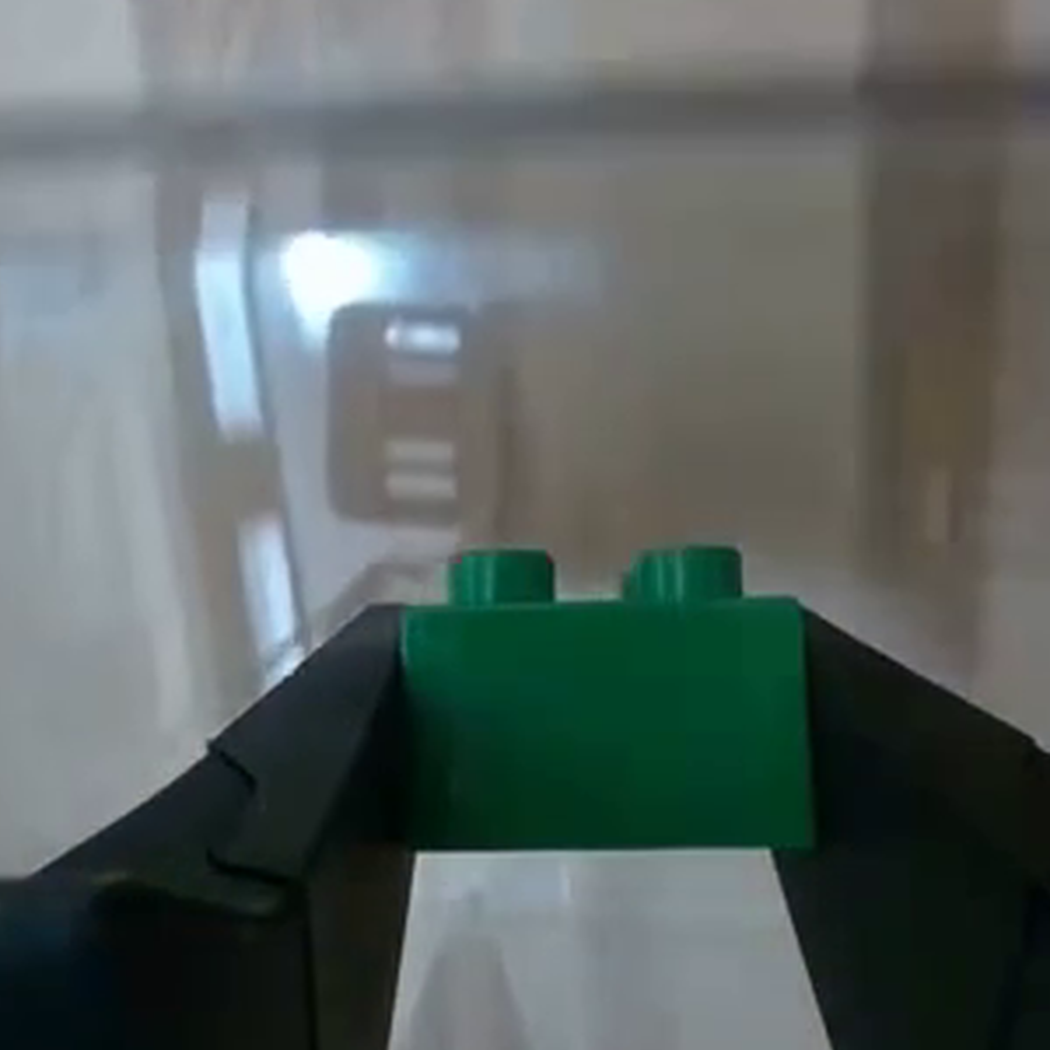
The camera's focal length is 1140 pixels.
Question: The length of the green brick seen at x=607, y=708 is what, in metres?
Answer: 0.031 metres, roughly.

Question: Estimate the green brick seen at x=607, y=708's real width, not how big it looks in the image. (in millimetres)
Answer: Around 19 millimetres across.

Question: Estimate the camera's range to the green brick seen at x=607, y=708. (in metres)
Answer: Around 0.087 metres.

